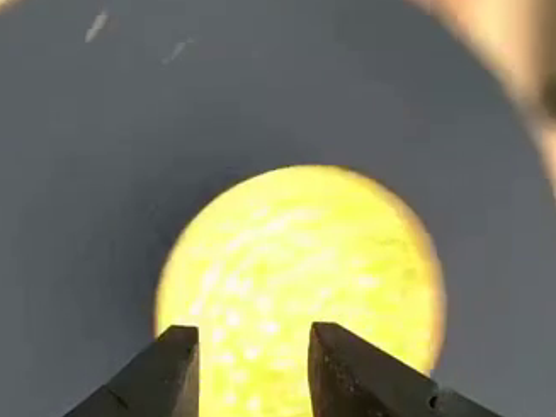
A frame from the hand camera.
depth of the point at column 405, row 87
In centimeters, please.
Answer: I'd say 31.7 cm.
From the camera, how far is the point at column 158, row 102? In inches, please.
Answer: I'd estimate 10.9 in.
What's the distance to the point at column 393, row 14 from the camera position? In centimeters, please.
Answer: The point at column 393, row 14 sits about 31.9 cm away.
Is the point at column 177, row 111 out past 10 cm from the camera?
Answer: yes
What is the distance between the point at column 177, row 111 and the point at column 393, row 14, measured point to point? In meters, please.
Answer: Roughly 0.133 m.
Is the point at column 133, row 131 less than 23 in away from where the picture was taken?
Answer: yes
